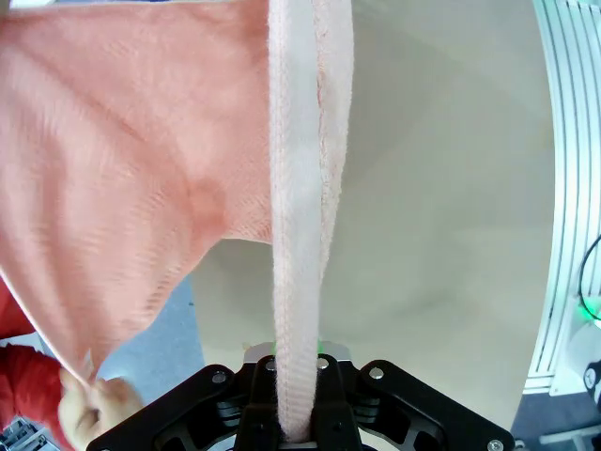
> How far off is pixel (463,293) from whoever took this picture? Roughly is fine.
It's 18 in away.
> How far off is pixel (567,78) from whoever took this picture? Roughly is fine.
It's 17 in away.
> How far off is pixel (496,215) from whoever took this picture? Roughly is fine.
It's 16 in away.
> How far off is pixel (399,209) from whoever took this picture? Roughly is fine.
It's 18 in away.
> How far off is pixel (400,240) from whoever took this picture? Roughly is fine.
It's 18 in away.
